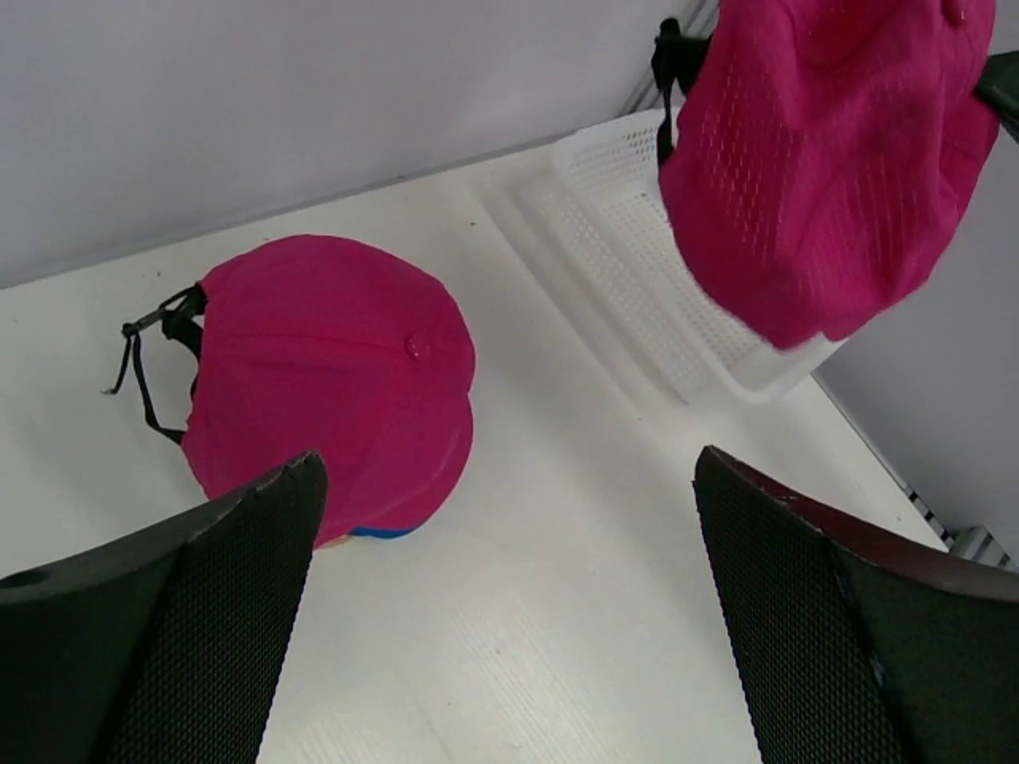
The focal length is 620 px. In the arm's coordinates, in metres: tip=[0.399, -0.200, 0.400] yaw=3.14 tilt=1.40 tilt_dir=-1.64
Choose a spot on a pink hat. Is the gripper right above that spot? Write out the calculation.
Pink hat: at (819, 179)
Going straight down, the gripper lands at: (340, 645)
Gap right in the picture ≈ 0.124 m
Gap up in the picture ≈ 0.128 m
Picture right, in the arm's axes = (cos(yaw), sin(yaw)) = (cos(3.14), sin(3.14)) = (-1.000, 0.002)
Picture up, in the arm's axes = (-sin(yaw), cos(yaw)) = (-0.002, -1.000)
Move = gap right · picture right + gap up · picture up = 0.124 · (-1.000, 0.002) + 0.128 · (-0.002, -1.000) = (-0.124, -0.128) m
New position = tip + move = (0.399, -0.200) + (-0.124, -0.128) = (0.275, -0.328) m
Length of the move = √((-0.124)² + (-0.128)²) = 0.178 m
Lined up (within 0.02 m)? 0.178 ≥ 0.02, so no
